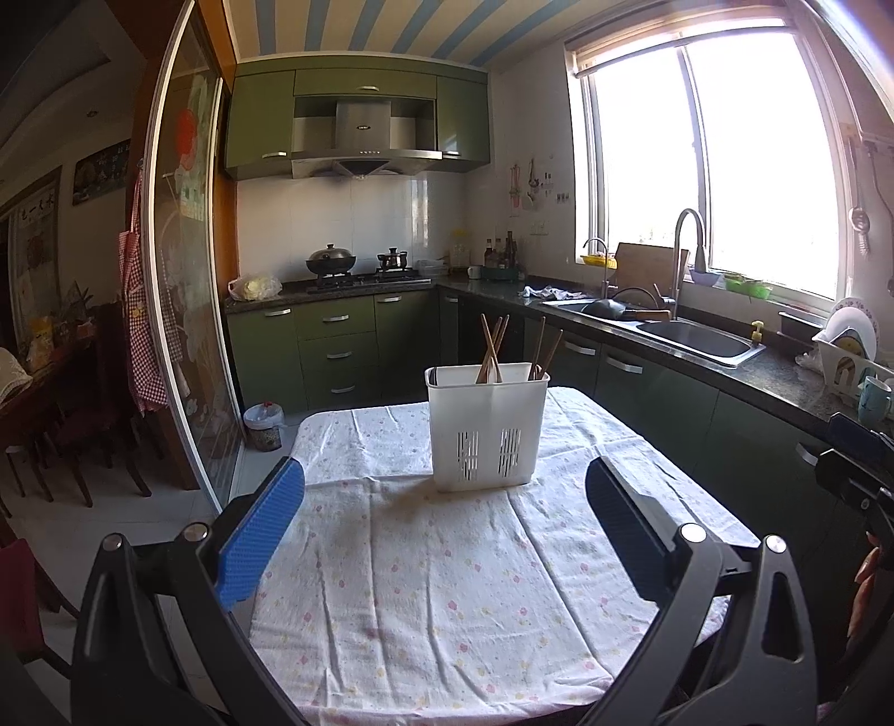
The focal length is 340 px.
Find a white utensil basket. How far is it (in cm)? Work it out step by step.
Location: (485, 427)
Edge pixels: (430, 430), (541, 421)
Apparent span = √((541 - 430)² + (430 - 421)²) = 111 px
Physical span ≈ 13.6 cm
Depth = focal length · physical span / apparent span = 340 · 13.6 / 111 = 41.7 cm
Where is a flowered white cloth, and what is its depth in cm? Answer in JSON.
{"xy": [405, 603], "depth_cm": 27.4}
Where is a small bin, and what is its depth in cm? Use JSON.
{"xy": [262, 419], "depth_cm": 170.4}
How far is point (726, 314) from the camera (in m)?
0.969
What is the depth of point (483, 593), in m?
0.285
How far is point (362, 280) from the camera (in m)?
2.135
